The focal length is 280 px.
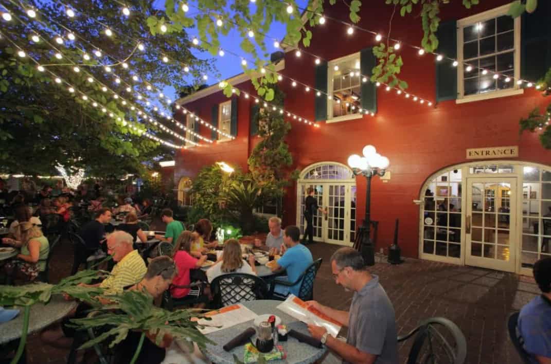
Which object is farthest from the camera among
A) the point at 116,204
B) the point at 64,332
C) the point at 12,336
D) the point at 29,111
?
the point at 116,204

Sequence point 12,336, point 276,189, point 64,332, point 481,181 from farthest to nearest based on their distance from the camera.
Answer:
point 276,189 → point 481,181 → point 64,332 → point 12,336

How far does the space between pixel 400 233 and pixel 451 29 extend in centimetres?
498

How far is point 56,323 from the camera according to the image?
278cm

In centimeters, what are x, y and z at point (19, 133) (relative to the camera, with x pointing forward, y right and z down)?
(638, -577, -108)

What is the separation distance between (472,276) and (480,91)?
415 cm

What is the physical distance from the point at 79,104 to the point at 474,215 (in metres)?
8.75

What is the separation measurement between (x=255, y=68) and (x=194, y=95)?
41.0ft

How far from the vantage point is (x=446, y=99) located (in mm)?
6648

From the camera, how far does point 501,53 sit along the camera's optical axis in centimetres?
615

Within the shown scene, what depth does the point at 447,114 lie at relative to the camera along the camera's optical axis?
666cm

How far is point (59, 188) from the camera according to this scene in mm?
22172

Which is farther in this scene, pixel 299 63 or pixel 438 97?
pixel 299 63

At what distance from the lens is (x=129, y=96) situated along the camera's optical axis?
9156mm

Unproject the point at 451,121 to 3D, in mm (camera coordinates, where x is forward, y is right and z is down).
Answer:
(6602, 4116, -1422)

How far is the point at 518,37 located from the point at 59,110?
9491mm

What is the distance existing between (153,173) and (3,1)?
1610cm

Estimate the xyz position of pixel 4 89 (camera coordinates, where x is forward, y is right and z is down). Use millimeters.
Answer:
(3904, -3740, -1281)

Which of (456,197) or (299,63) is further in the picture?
(299,63)

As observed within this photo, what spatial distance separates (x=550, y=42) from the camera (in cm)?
545

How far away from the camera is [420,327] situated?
5.99ft

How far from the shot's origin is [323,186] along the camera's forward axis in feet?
29.6

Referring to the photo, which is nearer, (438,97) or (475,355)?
(475,355)
